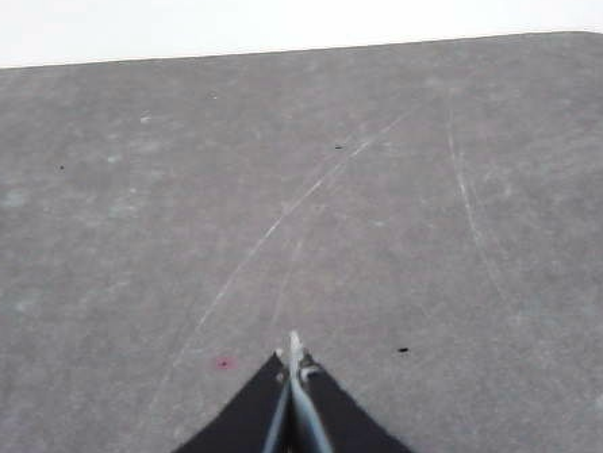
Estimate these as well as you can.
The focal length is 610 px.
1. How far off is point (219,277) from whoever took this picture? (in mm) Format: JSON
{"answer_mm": 354}
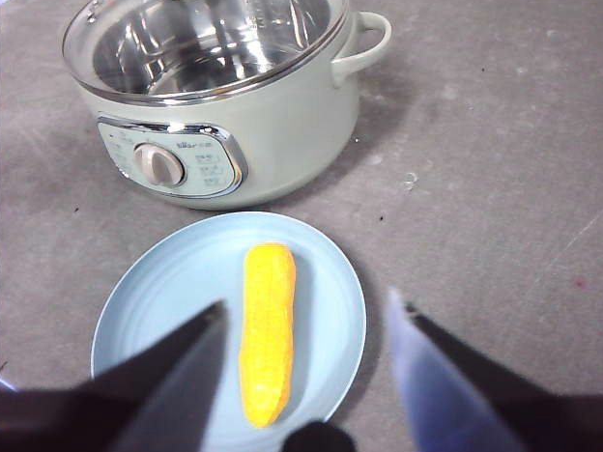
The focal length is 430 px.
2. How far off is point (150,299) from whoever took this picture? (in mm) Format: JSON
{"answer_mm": 357}
